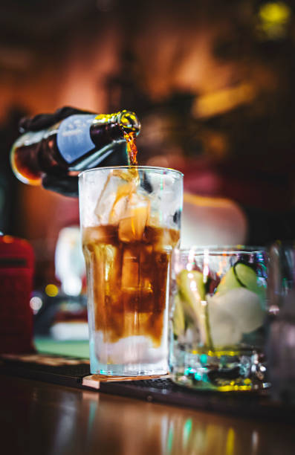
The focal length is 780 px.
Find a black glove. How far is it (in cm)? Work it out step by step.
Location: (61, 176)
Endpoints: (46, 114), (64, 195)
Span in the image = sqrt((64 - 46)^2 + (195 - 114)^2) = 83 px
Real span: about 8.0 cm
Distance = focal length * real span / span in the image = 780 * 8.0 / 83 = 75.2 cm
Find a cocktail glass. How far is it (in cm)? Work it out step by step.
Location: (218, 318)
Endpoints: (218, 248), (218, 389)
Span in the image = 389 - 248 = 141 px
Real span: about 9.5 cm
Distance = focal length * real span / span in the image = 780 * 9.5 / 141 = 52.6 cm
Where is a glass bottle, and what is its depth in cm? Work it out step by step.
Location: (71, 144)
Endpoints: (12, 165), (138, 122)
Span in the image = sqrt((138 - 12)^2 + (165 - 122)^2) = 133 px
Real span: about 11.7 cm
Distance = focal length * real span / span in the image = 780 * 11.7 / 133 = 68.6 cm
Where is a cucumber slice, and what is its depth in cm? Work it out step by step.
Location: (194, 302)
Endpoints: (186, 270), (205, 344)
Span in the image = sqrt((205 - 186)^2 + (344 - 270)^2) = 76 px
Real span: about 5.2 cm
Distance = focal length * real span / span in the image = 780 * 5.2 / 76 = 53.4 cm
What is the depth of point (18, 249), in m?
0.767
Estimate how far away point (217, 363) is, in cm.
51.5
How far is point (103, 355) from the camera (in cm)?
58.4
